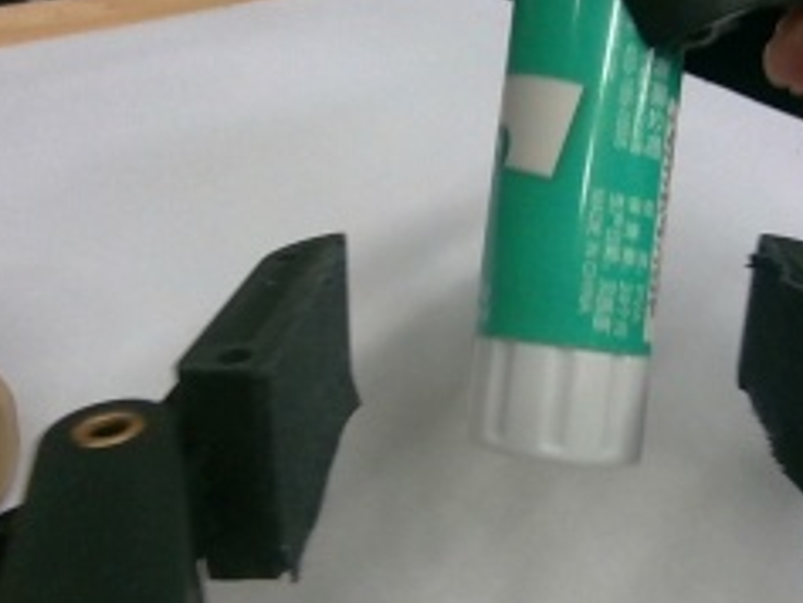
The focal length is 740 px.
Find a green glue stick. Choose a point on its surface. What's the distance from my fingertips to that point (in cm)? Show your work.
Where the fingertips would meet: pixel (543, 313), depth: about 11.4 cm
Green glue stick: pixel (594, 86), depth: about 9.8 cm
Forward = object depth - fingertip depth = 9.8 - 11.4 = -1.6 cm
Right of the fingertips: about 0.6 cm
Down from the fingertips: about -3.1 cm
Distance = sqrt(forward^2 + right^2 + down^2) = sqrt((-1.6)^2 + 0.6^2 + (-3.1)^2) = 3.5 cm
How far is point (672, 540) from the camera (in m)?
0.207
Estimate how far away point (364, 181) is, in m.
0.327
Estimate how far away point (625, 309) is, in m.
0.099
